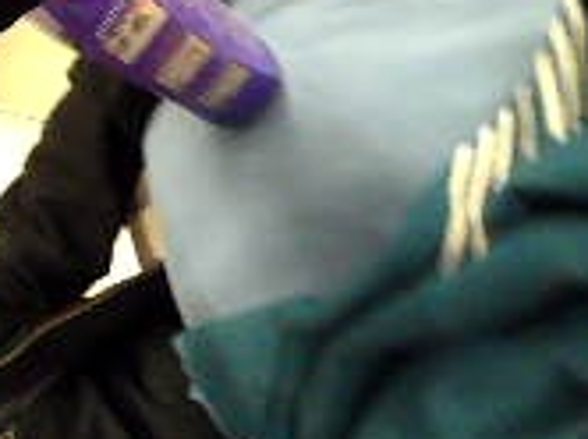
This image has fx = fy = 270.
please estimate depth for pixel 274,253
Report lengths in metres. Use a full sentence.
The range from the camera to pixel 274,253 is 0.111 metres.

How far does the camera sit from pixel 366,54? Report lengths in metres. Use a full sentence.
The distance between the lens and pixel 366,54 is 0.103 metres.

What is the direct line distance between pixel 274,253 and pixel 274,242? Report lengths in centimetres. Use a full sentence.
The straight-line distance between pixel 274,253 and pixel 274,242 is 0.4 centimetres.

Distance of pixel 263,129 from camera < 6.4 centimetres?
no

